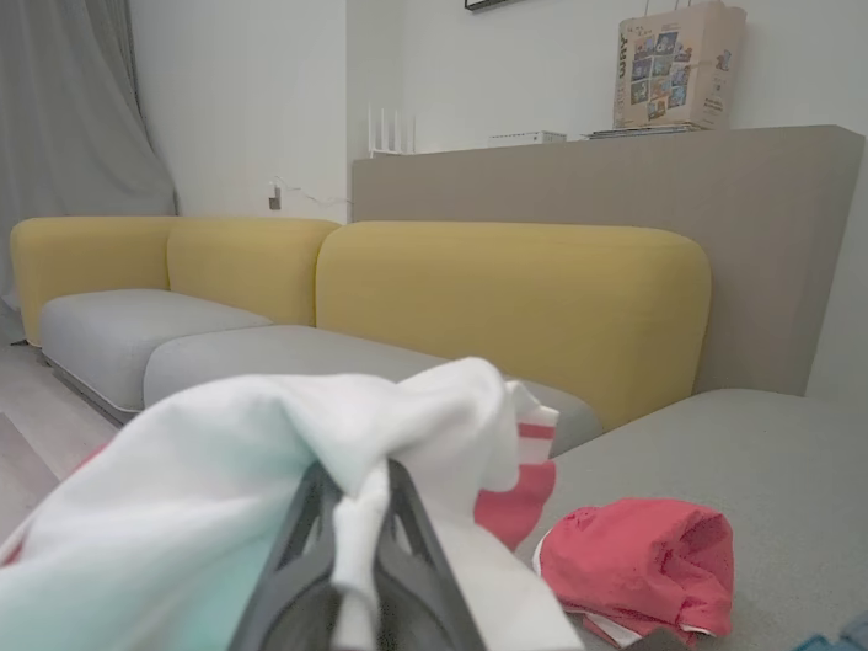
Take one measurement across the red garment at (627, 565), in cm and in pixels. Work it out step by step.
Real span ~ 16.0 cm
Edge pixels: (539, 558), (733, 574)
Span in pixels = sqrt((733 - 539)**2 + (574 - 558)**2) = 195 px
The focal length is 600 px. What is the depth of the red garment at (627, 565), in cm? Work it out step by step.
Depth = focal length * real span / span in pixels = 600 * 16.0 / 195 = 49.2 cm
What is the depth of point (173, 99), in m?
3.164
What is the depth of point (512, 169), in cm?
165.7
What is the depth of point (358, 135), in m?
2.219
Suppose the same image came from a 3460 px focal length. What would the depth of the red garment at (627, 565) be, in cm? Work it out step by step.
Depth = focal length * real span / span in pixels = 3460 * 16.0 / 195 = 283.9 cm
